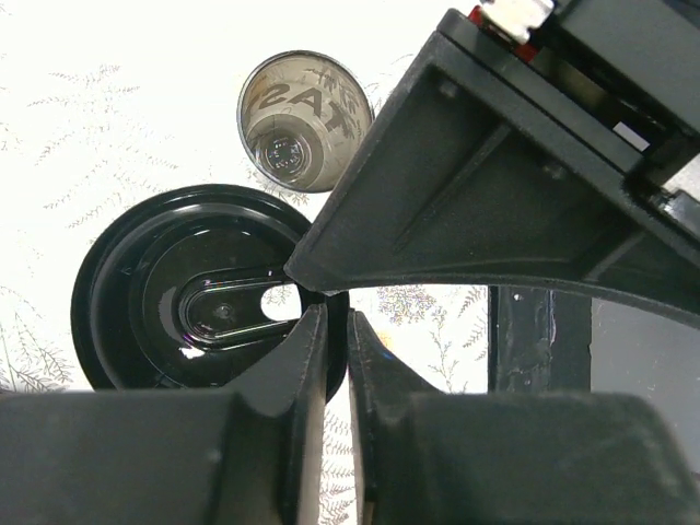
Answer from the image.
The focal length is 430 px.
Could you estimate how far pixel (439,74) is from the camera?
9.0 cm.
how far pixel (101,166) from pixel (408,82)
29.7 cm.
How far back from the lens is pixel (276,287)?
15.6 cm.
